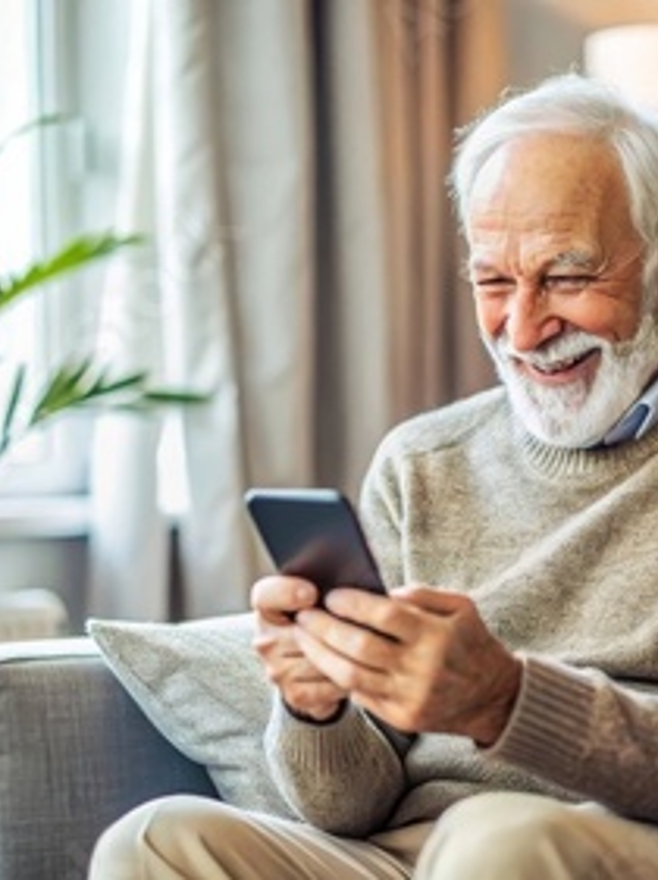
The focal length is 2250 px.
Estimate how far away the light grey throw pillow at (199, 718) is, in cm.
202.5
